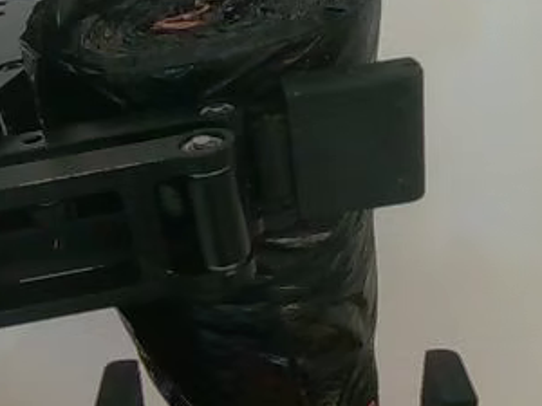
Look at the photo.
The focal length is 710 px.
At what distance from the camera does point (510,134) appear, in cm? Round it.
It's roughly 24 centimetres from the lens.
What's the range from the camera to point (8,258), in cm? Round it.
About 8 centimetres from the camera.
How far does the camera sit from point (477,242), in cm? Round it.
Roughly 26 centimetres.
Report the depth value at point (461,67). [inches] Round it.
About 9 inches from the camera.
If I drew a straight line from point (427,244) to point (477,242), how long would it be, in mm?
Just about 18 millimetres.
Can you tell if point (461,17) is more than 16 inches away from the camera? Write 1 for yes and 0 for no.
0
